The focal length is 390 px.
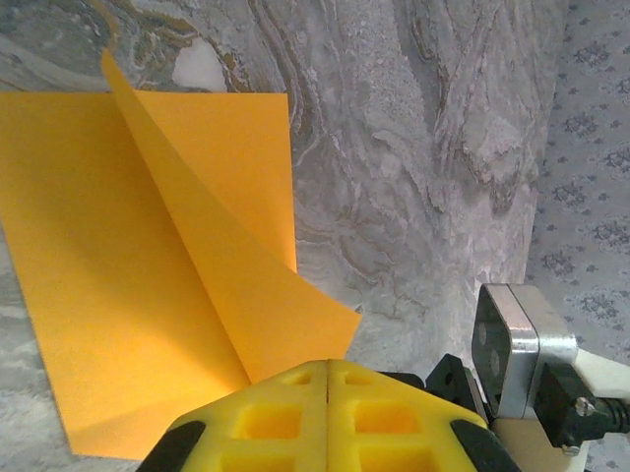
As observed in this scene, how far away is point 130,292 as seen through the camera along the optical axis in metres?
0.115

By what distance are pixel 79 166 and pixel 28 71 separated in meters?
0.025

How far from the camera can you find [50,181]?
0.316ft

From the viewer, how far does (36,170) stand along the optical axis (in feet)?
0.309

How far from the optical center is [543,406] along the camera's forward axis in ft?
0.442

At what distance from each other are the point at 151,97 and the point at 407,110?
0.542ft

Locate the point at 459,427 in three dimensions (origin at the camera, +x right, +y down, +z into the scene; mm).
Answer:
(22, 30, 61)

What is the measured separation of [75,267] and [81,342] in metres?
0.023

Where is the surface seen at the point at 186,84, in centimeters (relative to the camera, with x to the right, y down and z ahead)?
(-4.3, -5.0, 12.5)

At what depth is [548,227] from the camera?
645 mm

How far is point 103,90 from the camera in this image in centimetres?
10.7

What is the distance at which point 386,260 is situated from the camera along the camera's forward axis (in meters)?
0.245

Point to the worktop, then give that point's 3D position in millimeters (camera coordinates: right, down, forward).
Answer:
(423, 148), at (71, -60, 264)

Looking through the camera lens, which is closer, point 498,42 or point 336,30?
point 336,30

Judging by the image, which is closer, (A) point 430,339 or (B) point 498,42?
(A) point 430,339

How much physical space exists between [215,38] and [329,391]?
11.9 cm

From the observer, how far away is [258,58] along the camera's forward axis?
14.6 centimetres

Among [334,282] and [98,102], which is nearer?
[98,102]
